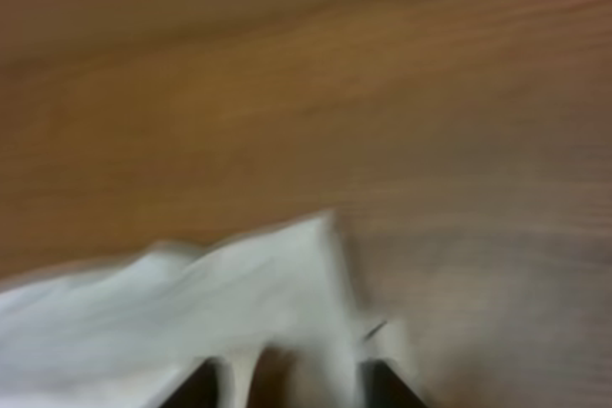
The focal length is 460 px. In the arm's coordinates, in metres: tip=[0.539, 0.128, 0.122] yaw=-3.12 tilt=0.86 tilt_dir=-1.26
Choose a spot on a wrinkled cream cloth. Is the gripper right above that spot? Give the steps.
Wrinkled cream cloth: at (9, 384)
Where the gripper would land: (381, 394)
Gap right in the picture ≈ -0.225 m
Gap up in the picture ≈ 0.005 m
Picture right, in the arm's axes = (cos(yaw), sin(yaw)) = (cos(-3.12), sin(-3.12)) = (-1.000, -0.022)
Picture up, in the arm's axes = (-sin(yaw), cos(yaw)) = (0.022, -1.000)
Move = gap right × picture right + gap up × picture up = -0.225 × (-1.000, -0.022) + 0.005 × (0.022, -1.000) = (0.225, 0.000) m
New position = tip + move = (0.539, 0.128) + (0.225, 0.000) = (0.764, 0.128) m
Distance to move = √(0.225² + 0.000²) = 0.225 m
Lined up (within 0.02 m)? 0.225 ≥ 0.02, so no
